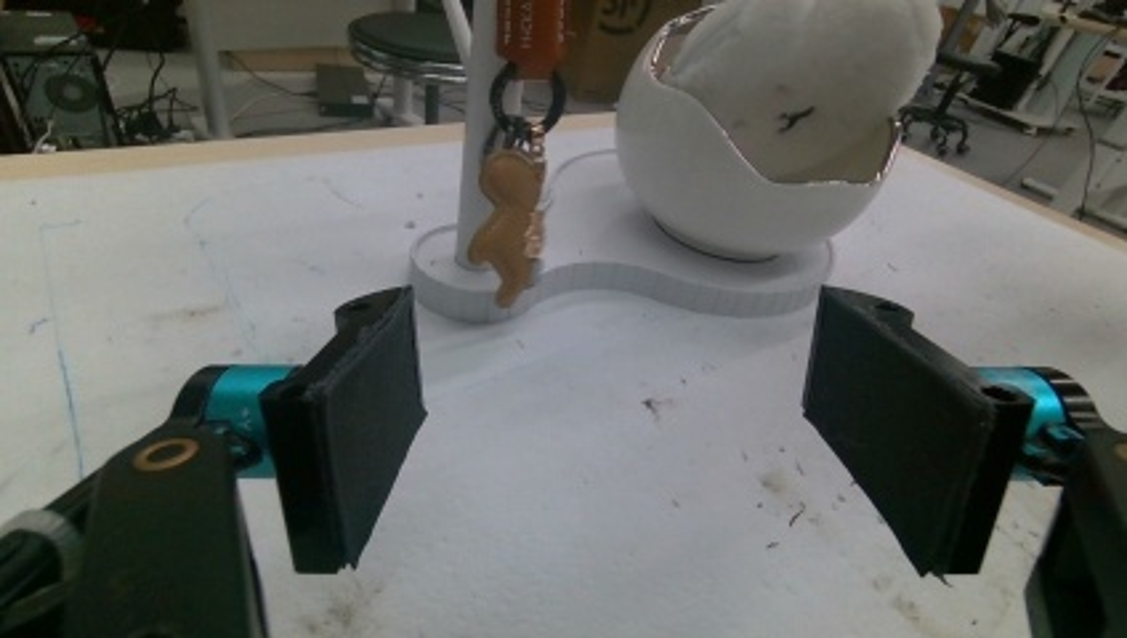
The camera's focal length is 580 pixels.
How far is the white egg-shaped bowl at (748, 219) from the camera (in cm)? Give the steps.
True span ≈ 12.4 cm
Opposite edges: (625, 84), (854, 219)
Span in pixels = √((854 - 625)² + (219 - 84)²) = 266 px
Distance from the camera = focal length · true span / span in pixels = 580 · 12.4 / 266 = 27.0 cm
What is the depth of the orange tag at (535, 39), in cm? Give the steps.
True span ≈ 2.1 cm
Opposite edges: (498, 39), (562, 39)
Span in pixels = 562 - 498 = 64 px
Distance from the camera = focal length · true span / span in pixels = 580 · 2.1 / 64 = 19.0 cm
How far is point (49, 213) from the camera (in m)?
0.247
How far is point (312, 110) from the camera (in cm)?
194.6
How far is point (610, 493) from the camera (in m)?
0.185
